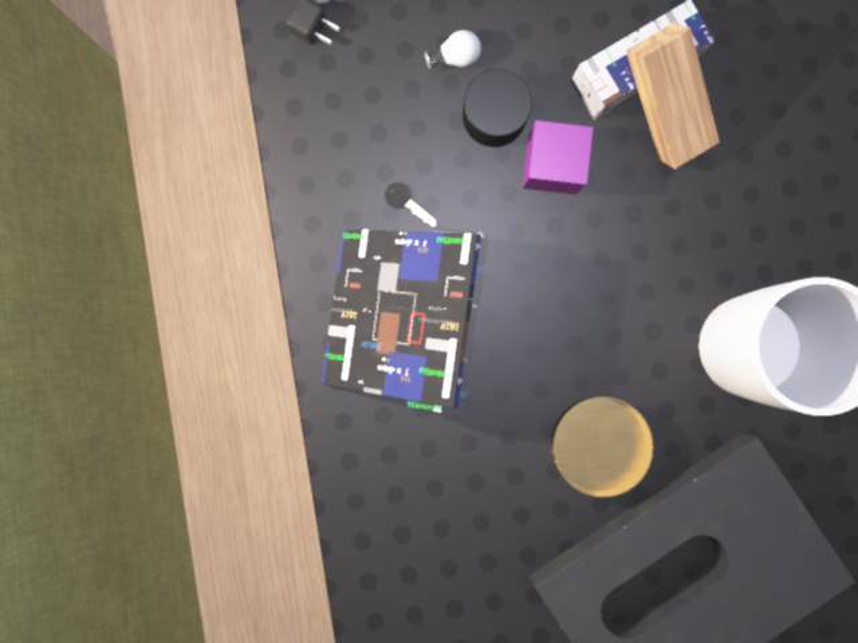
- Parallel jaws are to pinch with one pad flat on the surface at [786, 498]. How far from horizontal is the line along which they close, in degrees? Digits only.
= 90
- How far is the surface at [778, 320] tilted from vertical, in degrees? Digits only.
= 89
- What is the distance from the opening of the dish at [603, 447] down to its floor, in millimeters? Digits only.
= 18
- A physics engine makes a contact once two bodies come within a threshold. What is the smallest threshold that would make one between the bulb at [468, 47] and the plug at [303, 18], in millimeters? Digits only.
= 72
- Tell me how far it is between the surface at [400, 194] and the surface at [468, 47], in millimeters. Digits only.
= 129
